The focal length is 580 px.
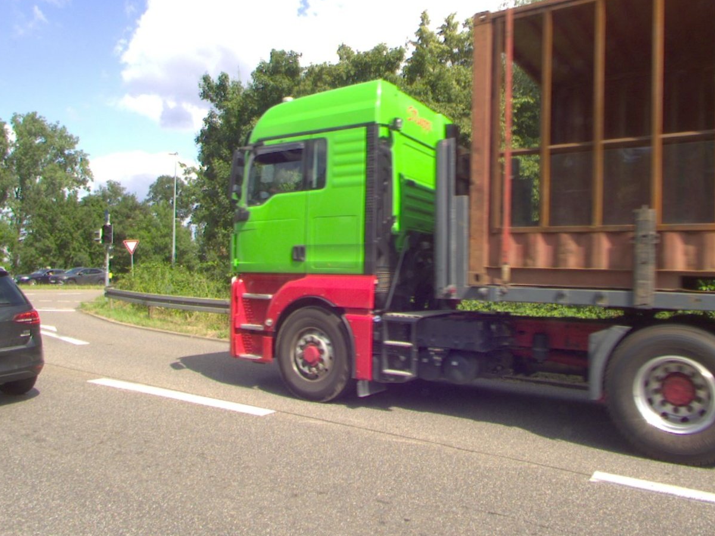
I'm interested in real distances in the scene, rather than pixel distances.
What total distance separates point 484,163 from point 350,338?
7.68 ft

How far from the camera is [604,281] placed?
505cm

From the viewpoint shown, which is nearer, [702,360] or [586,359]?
[702,360]

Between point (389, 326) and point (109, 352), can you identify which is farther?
point (109, 352)

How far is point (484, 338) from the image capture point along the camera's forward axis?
18.8ft

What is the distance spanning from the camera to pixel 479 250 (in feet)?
18.4

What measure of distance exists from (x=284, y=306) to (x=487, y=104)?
310 cm

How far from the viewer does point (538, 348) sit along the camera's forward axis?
6129mm

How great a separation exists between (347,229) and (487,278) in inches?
64.4

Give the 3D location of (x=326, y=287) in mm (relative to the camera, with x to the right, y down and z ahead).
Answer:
(-345, 202, 6528)

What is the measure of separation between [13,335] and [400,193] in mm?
4207

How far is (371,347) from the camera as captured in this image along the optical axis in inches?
243

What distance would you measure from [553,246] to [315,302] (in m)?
3.07

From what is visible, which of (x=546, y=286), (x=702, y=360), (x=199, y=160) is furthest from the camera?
(x=199, y=160)

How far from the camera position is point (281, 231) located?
22.7 feet

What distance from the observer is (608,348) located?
18.4 feet

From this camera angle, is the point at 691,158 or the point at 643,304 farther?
the point at 691,158

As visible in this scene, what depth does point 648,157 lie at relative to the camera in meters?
7.05

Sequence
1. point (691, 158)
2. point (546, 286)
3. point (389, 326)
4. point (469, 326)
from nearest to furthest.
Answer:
point (546, 286), point (469, 326), point (389, 326), point (691, 158)

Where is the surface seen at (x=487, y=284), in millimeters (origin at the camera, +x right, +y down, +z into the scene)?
(1240, 146, 5611)

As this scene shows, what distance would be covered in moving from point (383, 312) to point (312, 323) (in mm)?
816

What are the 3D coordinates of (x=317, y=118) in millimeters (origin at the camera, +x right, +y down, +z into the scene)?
(-473, -1687, 6783)

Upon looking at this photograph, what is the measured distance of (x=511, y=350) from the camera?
6418 millimetres
